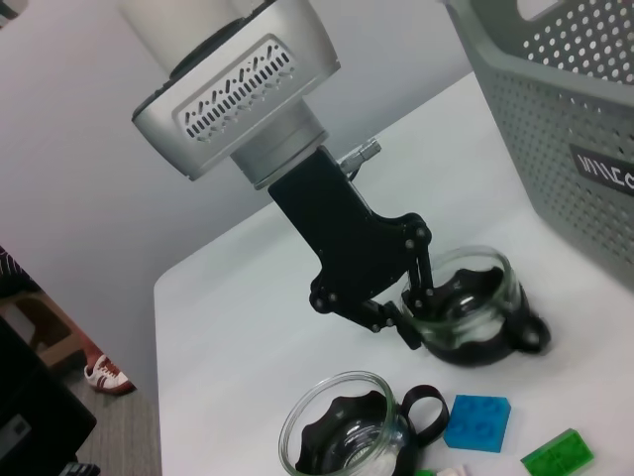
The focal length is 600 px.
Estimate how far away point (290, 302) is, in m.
0.568
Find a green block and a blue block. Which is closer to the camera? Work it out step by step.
Green block: at (567, 453), depth ≈ 30.5 cm
Blue block: at (478, 418), depth ≈ 34.6 cm
Depths: 30.5 < 34.6
Closer: green block
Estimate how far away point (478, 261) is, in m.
0.407
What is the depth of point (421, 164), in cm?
65.6
